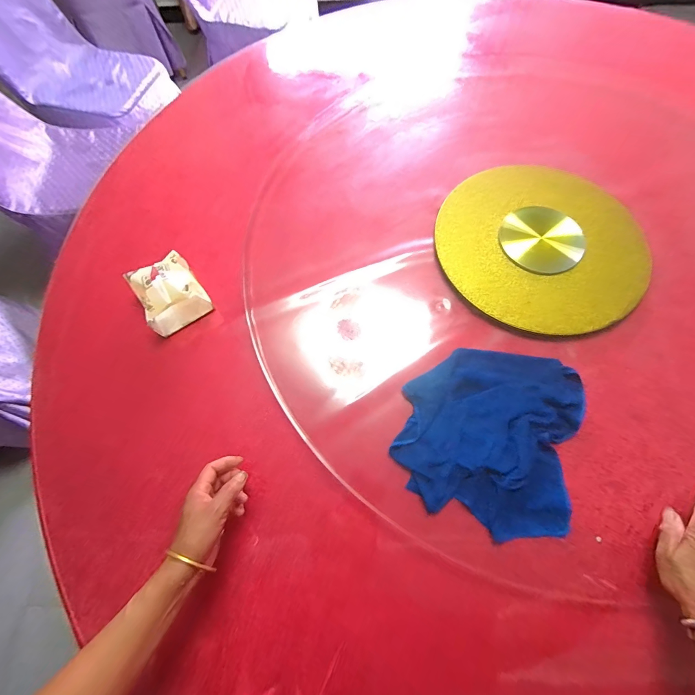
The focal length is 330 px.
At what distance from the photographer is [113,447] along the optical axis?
528 mm

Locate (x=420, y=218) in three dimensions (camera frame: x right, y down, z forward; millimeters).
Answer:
(146, -257, 657)

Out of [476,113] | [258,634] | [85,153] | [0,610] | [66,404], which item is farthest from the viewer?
[0,610]

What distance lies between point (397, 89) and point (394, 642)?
1098 mm

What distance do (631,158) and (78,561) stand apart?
1230 millimetres

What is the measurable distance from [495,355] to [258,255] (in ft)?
1.510

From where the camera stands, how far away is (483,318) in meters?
0.566

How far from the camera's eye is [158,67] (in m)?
1.394

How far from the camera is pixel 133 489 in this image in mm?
504

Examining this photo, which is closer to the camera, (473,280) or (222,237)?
(473,280)

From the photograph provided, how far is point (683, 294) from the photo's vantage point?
571 millimetres

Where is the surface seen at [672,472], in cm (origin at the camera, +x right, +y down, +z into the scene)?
(46.1, 17.7, 46.7)

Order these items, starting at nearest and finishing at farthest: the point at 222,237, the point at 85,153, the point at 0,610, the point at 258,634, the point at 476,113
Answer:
the point at 258,634 < the point at 222,237 < the point at 476,113 < the point at 85,153 < the point at 0,610

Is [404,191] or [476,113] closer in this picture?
[404,191]

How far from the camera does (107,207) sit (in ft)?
2.259

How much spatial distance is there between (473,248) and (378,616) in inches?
23.42

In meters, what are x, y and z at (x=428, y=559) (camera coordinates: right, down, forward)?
(0.112, 0.294, 0.455)

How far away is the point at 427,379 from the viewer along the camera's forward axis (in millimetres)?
527

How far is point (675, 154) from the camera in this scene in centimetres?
70.6

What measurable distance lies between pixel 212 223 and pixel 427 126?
510 mm

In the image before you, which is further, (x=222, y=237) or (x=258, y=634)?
(x=222, y=237)

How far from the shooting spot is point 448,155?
690 mm

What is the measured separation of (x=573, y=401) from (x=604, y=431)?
2.61 inches
